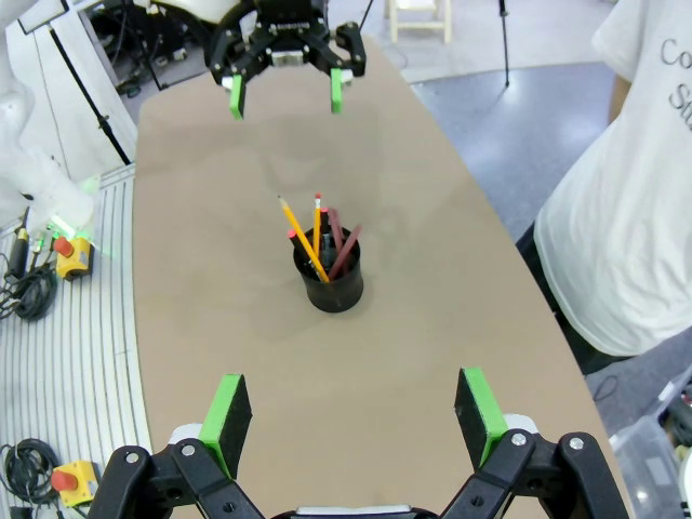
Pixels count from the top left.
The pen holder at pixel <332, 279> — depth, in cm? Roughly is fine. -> 50 cm.
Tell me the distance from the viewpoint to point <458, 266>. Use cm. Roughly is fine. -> 56 cm.
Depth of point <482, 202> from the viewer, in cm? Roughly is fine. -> 61 cm.
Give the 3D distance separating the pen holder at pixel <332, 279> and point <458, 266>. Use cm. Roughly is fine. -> 19 cm.
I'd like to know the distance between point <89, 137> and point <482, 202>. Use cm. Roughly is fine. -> 169 cm.
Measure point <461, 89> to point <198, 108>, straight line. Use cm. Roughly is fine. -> 187 cm.
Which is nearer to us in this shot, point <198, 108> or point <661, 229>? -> Point <661, 229>.
